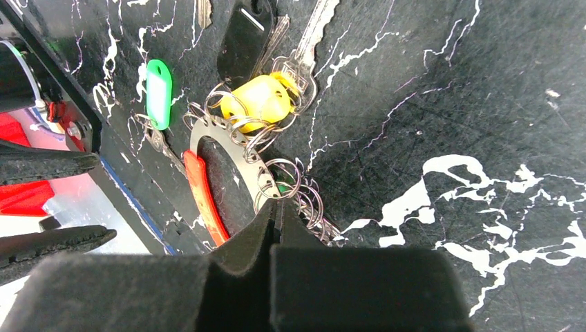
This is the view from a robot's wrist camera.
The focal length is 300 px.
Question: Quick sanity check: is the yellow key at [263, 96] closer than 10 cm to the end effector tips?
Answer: yep

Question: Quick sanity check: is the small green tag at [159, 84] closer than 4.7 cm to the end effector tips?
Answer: nope

